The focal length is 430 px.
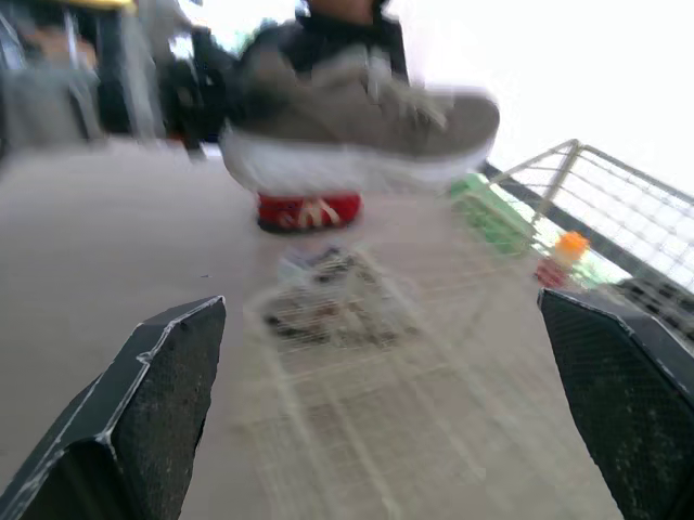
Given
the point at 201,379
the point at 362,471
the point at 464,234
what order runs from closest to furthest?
the point at 201,379 < the point at 362,471 < the point at 464,234

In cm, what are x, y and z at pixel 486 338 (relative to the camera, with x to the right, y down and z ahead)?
(13.6, 7.5, 41.9)

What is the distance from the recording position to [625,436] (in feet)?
0.230

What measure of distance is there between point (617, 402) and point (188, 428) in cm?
7.6

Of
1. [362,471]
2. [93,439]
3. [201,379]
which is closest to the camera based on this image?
[93,439]

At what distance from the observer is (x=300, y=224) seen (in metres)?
0.474

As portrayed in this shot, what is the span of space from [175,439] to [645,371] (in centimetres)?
7.8

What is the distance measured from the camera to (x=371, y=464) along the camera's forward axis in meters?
0.282

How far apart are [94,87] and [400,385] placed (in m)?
0.304

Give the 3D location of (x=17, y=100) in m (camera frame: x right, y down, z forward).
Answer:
(-0.204, -0.100, 0.261)

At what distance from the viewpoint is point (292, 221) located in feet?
1.543

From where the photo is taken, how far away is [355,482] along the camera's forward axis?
26.8 cm

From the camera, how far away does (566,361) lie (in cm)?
9.0

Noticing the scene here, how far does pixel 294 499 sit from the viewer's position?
250mm

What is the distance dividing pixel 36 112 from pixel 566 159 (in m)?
0.337

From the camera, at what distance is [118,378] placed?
6.4 cm

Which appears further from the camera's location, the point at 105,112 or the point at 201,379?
the point at 105,112

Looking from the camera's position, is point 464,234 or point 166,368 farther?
point 464,234

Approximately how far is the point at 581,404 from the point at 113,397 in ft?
0.274

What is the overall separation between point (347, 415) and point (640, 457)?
10.21 inches

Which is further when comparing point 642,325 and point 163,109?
point 163,109

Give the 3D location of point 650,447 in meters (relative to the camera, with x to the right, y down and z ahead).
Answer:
(0.046, 0.028, 0.065)

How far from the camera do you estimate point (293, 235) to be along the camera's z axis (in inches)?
19.58
